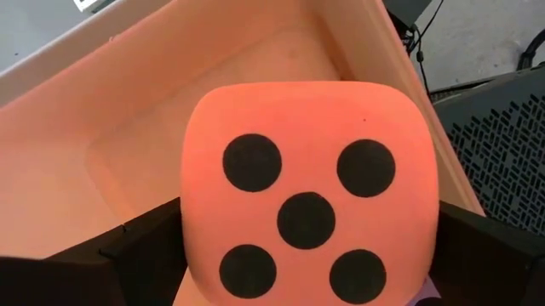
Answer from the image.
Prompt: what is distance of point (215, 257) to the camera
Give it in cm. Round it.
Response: 8 centimetres

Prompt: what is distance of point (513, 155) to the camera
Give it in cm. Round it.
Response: 43 centimetres

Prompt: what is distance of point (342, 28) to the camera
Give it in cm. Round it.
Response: 13 centimetres

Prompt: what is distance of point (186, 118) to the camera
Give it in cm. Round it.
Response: 17 centimetres

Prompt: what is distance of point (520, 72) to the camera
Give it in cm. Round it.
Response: 44 centimetres

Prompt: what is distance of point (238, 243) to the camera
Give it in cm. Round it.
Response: 8 centimetres

